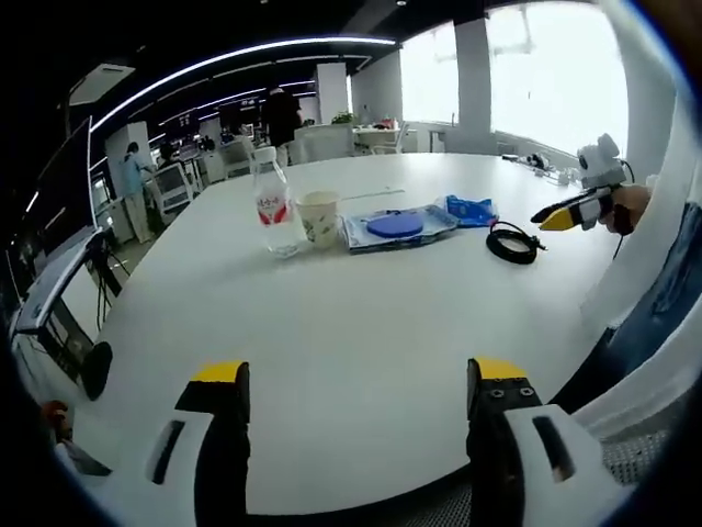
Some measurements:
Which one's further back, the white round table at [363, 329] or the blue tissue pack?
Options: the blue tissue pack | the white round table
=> the blue tissue pack
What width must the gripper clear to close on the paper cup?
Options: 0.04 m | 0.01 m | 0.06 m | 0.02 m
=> 0.06 m
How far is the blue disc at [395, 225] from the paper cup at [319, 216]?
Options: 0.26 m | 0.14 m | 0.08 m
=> 0.14 m
